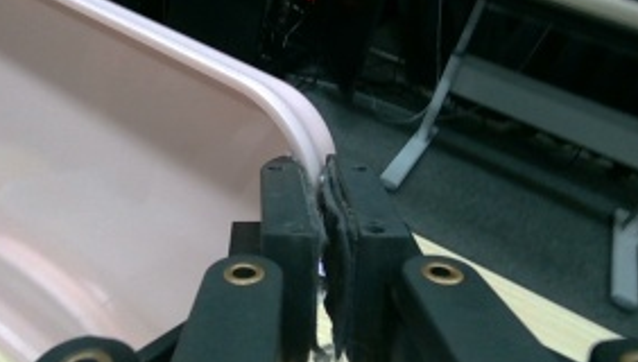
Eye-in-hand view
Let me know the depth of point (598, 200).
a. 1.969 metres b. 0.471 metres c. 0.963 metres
a
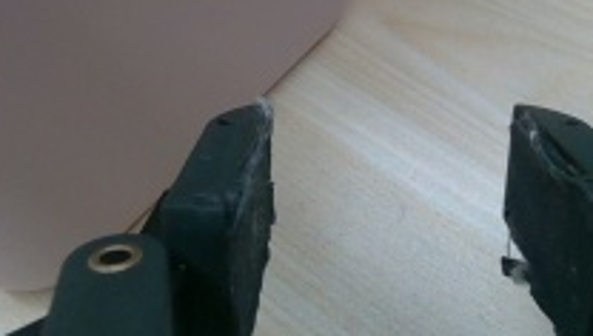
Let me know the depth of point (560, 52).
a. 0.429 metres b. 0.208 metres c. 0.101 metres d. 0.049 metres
b
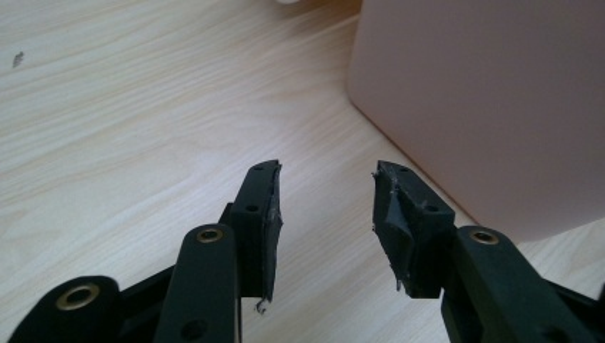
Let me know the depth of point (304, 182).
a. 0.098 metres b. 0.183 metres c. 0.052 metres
b
